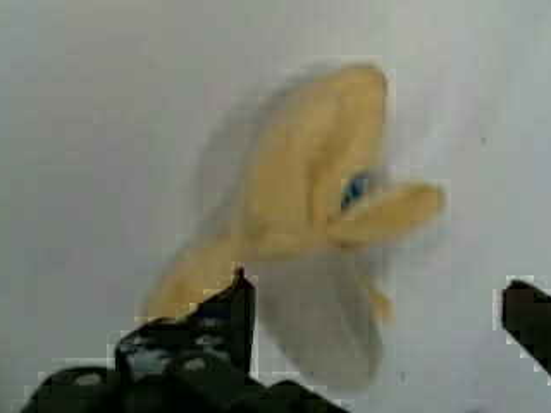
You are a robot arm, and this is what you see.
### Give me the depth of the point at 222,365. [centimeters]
about 10.1 centimeters

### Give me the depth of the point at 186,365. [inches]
about 3.9 inches

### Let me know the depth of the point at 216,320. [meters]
about 0.124 meters

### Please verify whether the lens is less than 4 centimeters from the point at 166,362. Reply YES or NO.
NO

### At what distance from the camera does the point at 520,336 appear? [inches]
about 6.2 inches

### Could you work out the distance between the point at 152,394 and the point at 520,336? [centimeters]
about 11.1 centimeters

